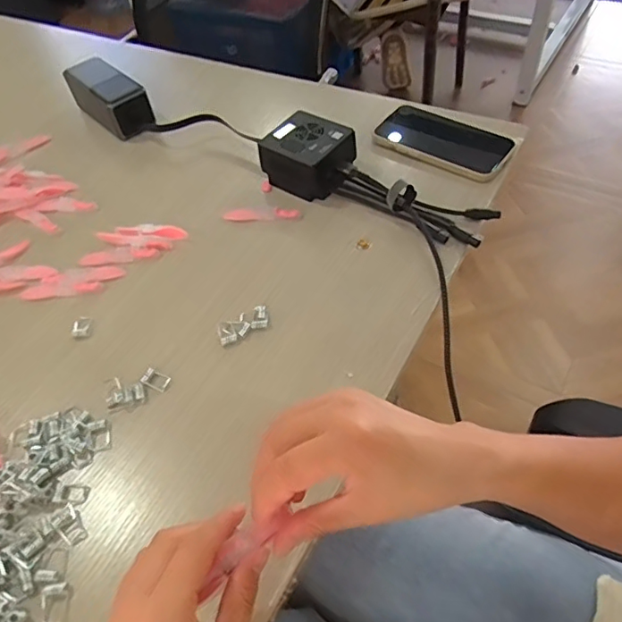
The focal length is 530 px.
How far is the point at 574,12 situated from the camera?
2.105m

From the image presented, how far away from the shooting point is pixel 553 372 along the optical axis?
1255mm

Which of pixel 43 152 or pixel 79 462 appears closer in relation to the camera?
pixel 79 462

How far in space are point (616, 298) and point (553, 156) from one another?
596mm

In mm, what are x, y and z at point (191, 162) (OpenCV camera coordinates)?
(-137, -171, 606)

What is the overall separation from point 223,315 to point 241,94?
41.5 cm

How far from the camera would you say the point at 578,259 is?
1457mm

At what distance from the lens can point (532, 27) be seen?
6.173ft

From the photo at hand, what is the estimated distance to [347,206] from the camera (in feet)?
1.757

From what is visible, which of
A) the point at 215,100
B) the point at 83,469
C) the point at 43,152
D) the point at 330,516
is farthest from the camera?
the point at 215,100

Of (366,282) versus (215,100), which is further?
(215,100)

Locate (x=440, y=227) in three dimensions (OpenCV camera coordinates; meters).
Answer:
(0.122, -0.079, 0.499)

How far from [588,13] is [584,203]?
1.141 meters

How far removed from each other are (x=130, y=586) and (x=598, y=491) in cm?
27.2

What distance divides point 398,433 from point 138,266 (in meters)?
0.336

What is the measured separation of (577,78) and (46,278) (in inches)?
83.64

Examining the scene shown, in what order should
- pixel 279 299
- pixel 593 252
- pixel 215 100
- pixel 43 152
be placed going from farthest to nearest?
pixel 593 252
pixel 215 100
pixel 43 152
pixel 279 299

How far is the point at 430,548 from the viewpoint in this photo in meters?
0.397

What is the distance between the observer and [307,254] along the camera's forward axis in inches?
19.68

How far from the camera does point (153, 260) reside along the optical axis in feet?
1.678

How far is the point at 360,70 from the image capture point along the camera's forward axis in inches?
80.18

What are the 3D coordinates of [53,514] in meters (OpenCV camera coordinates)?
(-0.179, 0.141, 0.368)

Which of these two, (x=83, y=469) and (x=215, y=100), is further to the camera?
(x=215, y=100)
